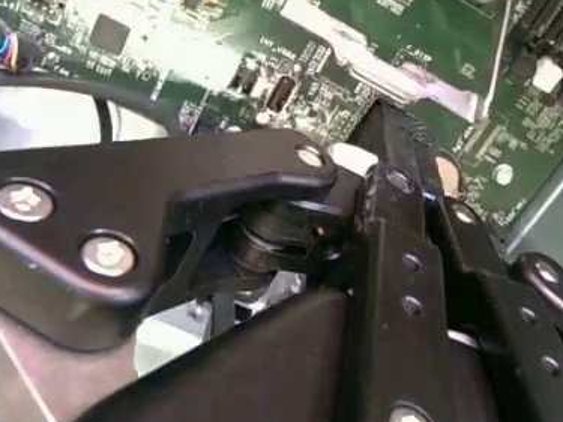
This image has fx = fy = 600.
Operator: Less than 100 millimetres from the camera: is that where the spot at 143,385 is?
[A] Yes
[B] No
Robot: [A] Yes
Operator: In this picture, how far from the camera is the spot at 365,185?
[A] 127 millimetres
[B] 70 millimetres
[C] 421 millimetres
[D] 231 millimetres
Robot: [A] 127 millimetres
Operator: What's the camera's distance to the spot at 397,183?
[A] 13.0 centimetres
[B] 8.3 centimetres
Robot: [A] 13.0 centimetres
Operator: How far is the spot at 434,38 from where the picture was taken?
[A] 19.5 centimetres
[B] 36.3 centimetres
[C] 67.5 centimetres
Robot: [A] 19.5 centimetres
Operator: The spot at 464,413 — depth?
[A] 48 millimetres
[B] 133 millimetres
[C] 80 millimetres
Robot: [C] 80 millimetres
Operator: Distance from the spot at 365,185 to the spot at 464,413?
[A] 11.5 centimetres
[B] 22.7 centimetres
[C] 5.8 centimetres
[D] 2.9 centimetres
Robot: [C] 5.8 centimetres
